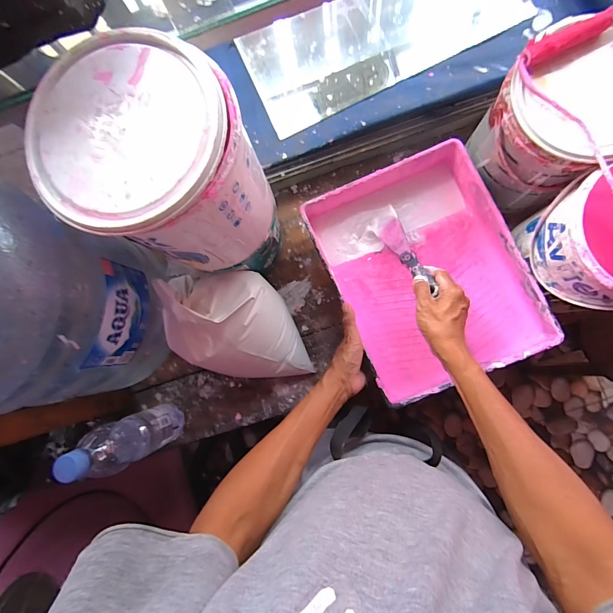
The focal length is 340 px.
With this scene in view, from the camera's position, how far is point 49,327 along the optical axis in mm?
331

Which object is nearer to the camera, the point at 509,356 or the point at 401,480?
the point at 401,480

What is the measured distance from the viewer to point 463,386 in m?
0.392

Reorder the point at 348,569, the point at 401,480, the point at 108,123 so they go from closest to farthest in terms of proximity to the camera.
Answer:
the point at 348,569
the point at 108,123
the point at 401,480

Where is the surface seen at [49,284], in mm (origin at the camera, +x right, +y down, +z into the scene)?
(-247, -21, 322)

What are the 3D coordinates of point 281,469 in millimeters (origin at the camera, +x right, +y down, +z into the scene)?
(-28, 183, 377)

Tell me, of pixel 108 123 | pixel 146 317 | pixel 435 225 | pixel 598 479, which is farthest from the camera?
pixel 598 479

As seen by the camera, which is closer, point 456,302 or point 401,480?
point 401,480

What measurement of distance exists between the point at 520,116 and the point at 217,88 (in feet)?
1.204

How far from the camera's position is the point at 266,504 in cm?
35.4

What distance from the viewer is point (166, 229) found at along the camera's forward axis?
0.299 metres

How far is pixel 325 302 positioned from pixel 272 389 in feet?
0.608

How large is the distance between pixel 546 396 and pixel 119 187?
1.463 meters

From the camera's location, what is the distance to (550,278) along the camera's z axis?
0.478 m

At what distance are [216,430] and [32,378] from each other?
332 mm

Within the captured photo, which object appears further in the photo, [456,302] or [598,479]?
[598,479]

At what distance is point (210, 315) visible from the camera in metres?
0.485

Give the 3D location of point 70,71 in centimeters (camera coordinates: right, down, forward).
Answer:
(-20.7, -20.6, 29.4)

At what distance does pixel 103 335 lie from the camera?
41.4cm

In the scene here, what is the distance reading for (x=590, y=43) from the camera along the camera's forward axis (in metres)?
0.404

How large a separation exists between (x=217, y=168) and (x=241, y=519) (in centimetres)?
32.9

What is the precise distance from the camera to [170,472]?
4.099 ft

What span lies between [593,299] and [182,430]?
678 millimetres
